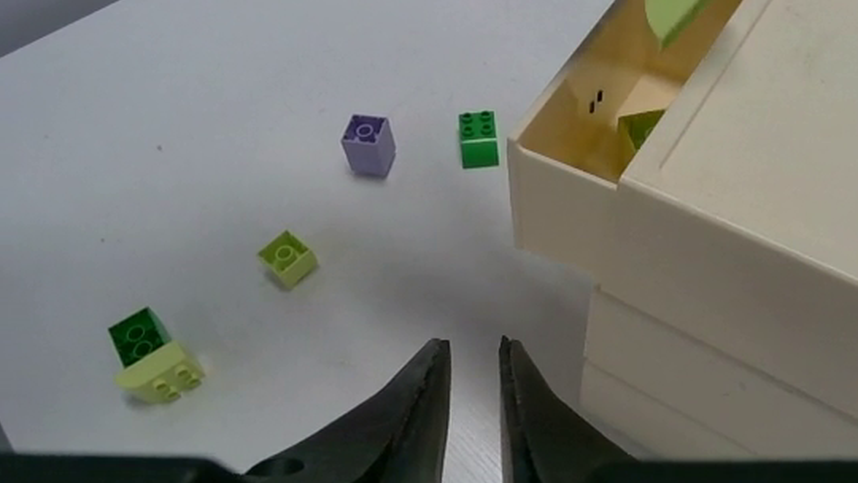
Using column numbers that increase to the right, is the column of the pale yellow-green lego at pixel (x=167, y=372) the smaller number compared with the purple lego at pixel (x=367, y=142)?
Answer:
Yes
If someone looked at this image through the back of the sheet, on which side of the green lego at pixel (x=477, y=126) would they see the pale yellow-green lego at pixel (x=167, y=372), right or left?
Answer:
Right
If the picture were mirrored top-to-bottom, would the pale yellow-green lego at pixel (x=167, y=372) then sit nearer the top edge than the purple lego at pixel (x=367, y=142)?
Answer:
Yes
